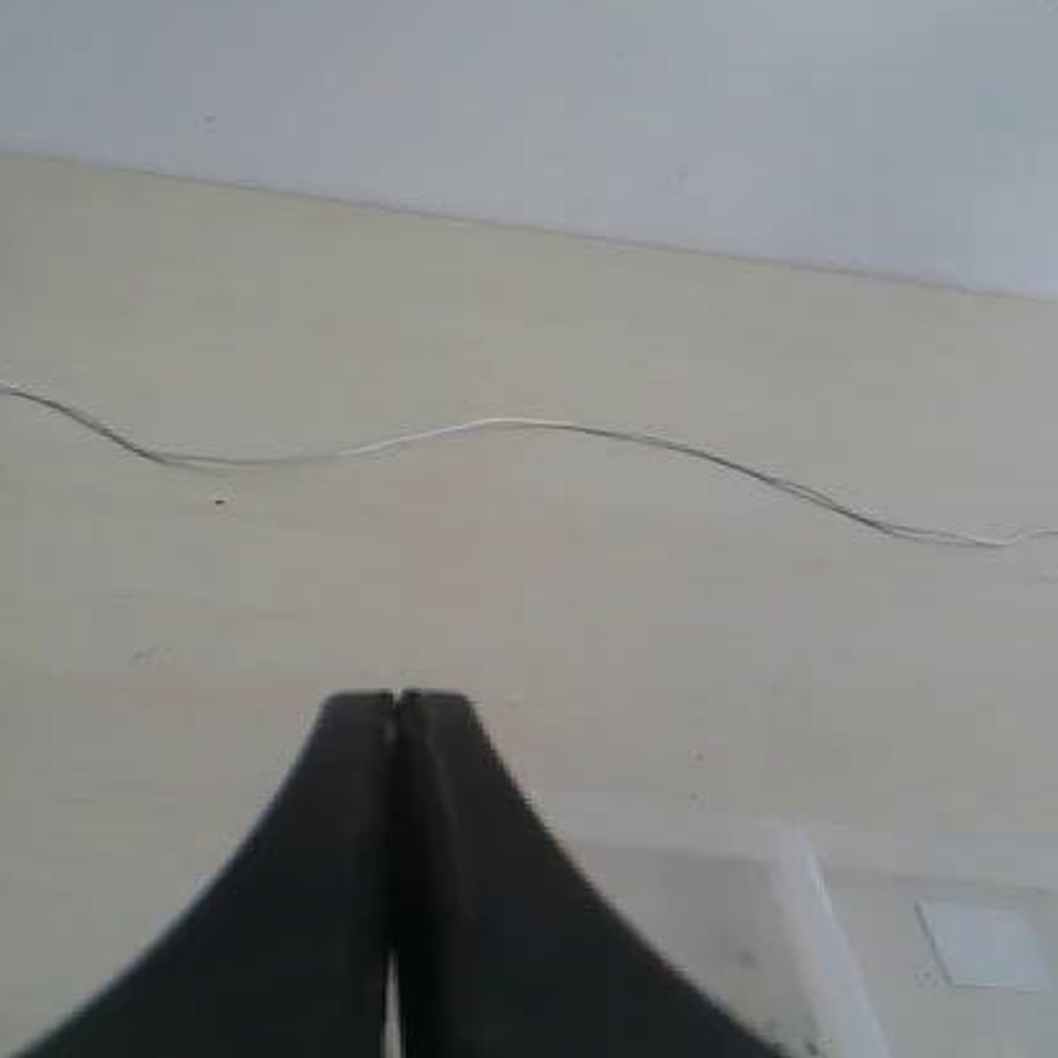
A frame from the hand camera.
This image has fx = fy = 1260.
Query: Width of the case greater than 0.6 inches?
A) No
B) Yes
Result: B) Yes
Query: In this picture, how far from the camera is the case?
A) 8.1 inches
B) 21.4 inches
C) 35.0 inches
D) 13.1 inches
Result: D) 13.1 inches
